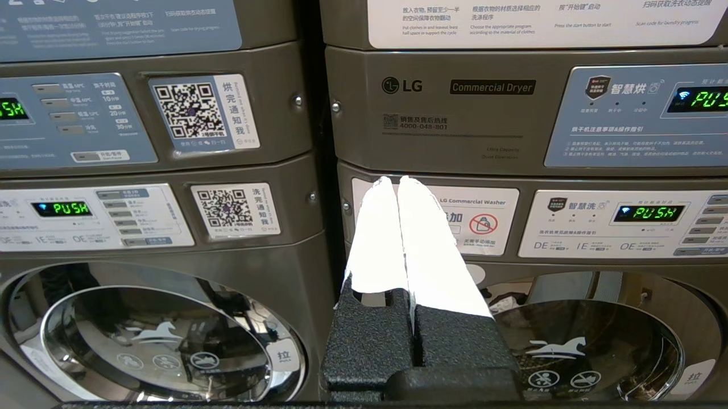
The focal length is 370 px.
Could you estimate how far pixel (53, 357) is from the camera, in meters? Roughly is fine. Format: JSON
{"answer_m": 0.71}

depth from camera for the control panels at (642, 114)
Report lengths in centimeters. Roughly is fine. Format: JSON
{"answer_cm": 36}

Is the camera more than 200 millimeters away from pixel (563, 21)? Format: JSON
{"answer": true}

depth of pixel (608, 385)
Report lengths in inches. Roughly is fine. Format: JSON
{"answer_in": 28}

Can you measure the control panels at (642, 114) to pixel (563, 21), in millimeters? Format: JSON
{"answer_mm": 131}

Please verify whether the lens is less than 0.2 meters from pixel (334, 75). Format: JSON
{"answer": false}

